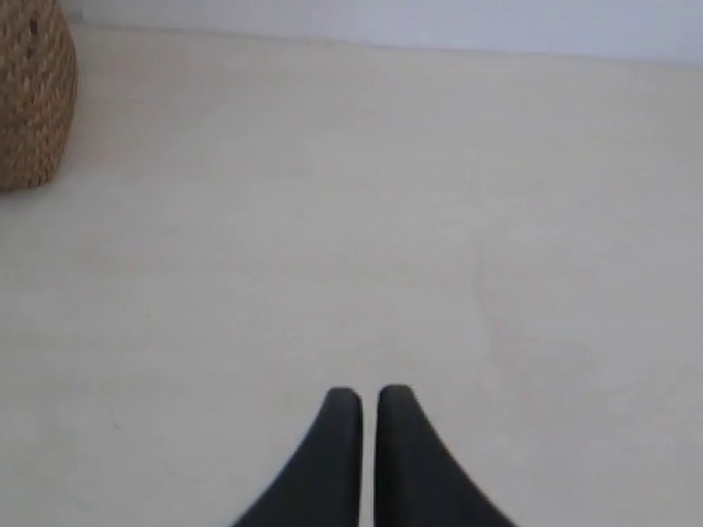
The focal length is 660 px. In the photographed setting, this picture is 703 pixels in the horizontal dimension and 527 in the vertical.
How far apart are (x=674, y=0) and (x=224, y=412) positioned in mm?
480

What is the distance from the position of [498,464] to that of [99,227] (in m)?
0.309

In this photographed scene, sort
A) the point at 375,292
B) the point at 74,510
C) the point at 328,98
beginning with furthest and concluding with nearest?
the point at 328,98
the point at 375,292
the point at 74,510

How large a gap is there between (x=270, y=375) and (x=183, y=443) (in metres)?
0.063

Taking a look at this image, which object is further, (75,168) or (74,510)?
(75,168)

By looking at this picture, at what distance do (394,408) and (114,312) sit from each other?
36.3cm

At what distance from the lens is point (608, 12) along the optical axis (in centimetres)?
55.0

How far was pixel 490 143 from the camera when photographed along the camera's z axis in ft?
1.742

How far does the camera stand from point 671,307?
0.453 m

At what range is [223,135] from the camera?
0.521 meters

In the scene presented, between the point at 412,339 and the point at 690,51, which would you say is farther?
the point at 690,51

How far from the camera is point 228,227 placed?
0.473m

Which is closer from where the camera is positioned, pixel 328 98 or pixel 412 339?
pixel 412 339

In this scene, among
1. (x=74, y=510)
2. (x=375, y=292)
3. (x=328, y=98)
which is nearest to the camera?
(x=74, y=510)

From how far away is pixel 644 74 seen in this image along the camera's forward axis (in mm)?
587

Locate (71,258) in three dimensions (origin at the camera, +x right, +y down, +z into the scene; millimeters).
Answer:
(-188, -4, 453)

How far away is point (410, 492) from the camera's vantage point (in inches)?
3.18

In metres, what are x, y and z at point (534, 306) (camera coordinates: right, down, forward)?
(0.125, 0.029, 0.448)

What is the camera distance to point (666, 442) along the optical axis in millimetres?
398

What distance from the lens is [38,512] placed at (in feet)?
1.188

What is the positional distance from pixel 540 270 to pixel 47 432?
1.087 feet

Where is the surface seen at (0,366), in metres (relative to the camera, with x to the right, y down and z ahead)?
(-0.211, 0.062, 0.408)

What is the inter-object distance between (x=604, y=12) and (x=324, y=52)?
0.241 meters
